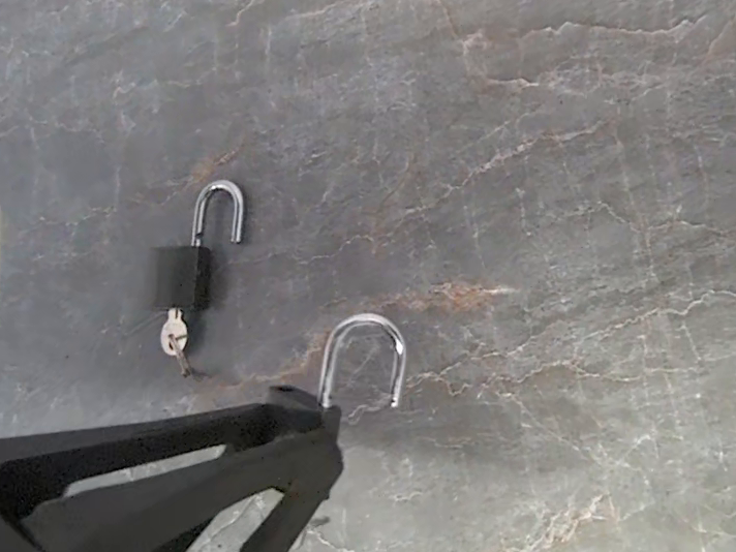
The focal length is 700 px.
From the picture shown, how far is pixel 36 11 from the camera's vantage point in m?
0.505

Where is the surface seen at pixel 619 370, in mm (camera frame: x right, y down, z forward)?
(89, 32, 238)

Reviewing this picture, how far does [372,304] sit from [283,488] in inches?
3.94

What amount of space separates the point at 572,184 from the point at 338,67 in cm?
13.5

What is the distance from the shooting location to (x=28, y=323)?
467 mm

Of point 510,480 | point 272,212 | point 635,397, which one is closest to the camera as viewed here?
point 635,397

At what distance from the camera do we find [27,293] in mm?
472

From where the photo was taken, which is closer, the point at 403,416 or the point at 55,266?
the point at 403,416

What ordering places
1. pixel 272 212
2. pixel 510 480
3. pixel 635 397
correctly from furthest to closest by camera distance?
pixel 272 212 > pixel 510 480 > pixel 635 397

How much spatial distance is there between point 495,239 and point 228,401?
0.153 meters

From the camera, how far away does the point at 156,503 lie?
0.643 ft

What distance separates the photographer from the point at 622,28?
0.252m

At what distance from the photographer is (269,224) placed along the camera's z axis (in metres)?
0.360

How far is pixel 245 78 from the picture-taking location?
15.06 inches

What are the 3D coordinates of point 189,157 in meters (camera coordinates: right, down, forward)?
(-0.082, -0.056, 0.401)

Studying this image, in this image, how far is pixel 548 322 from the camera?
259 mm

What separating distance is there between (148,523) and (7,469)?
4.9cm

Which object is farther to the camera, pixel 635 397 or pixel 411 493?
pixel 411 493

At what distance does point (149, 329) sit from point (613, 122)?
0.257 metres

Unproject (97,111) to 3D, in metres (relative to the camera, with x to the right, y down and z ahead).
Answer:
(-0.137, -0.086, 0.454)

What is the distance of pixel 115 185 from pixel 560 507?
297 mm

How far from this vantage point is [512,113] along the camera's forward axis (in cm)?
28.0
